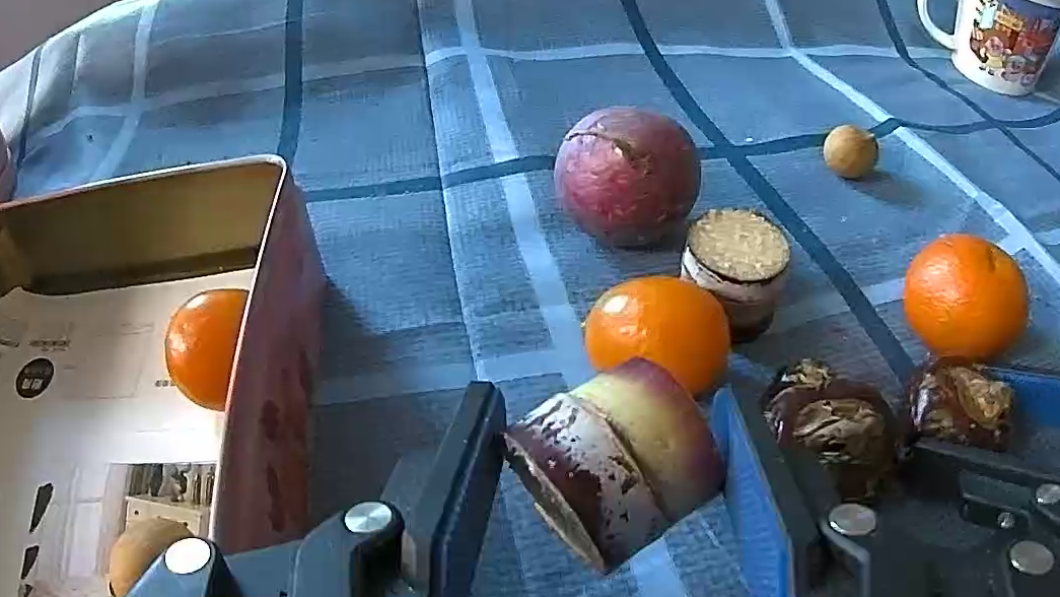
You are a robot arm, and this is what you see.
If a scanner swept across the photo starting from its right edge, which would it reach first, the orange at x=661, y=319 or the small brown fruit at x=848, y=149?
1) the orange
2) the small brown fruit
2) the small brown fruit
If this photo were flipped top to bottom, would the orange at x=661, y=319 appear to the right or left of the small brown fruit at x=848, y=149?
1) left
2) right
1) left
